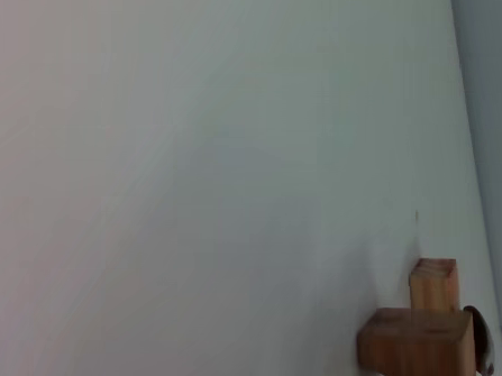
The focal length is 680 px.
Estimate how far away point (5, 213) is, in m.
0.08
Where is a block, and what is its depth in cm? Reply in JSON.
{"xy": [402, 341], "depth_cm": 19.1}
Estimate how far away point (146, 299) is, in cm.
10.3
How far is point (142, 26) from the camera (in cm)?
10.7
